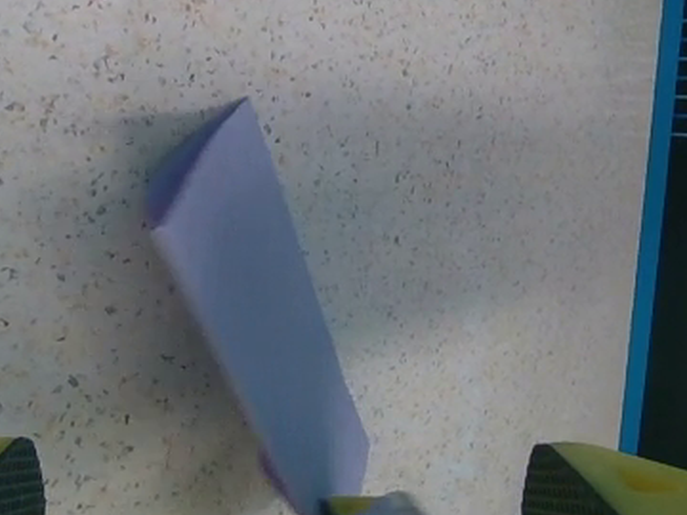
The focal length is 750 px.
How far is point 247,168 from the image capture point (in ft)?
0.93

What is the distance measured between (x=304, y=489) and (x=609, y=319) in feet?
1.43

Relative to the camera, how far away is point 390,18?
1.161 ft

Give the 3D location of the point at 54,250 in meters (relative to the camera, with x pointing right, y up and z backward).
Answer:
(-0.093, 0.002, -0.232)

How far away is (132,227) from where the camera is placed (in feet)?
0.83

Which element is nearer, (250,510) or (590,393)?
(250,510)

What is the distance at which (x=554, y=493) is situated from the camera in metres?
0.09

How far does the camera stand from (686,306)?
764 millimetres

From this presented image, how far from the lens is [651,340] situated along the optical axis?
78.8 centimetres

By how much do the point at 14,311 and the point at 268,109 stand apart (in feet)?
0.42

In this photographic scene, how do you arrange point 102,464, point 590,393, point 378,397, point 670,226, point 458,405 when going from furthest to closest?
1. point 670,226
2. point 590,393
3. point 458,405
4. point 378,397
5. point 102,464

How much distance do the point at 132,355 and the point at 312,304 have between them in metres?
0.09

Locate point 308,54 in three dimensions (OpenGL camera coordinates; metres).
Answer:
(-0.015, 0.087, -0.311)

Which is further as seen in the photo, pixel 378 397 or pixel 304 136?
pixel 378 397

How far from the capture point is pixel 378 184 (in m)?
0.37

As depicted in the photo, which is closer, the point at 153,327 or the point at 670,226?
the point at 153,327

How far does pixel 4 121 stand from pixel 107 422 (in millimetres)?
111

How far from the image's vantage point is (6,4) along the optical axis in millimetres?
205

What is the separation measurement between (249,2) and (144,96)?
63 millimetres

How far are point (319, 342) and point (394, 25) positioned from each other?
0.509 ft

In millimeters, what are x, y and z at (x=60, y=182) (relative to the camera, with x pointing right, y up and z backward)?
(-91, 24, -229)

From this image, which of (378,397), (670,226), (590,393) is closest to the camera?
(378,397)

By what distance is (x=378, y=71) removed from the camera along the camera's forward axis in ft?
1.16
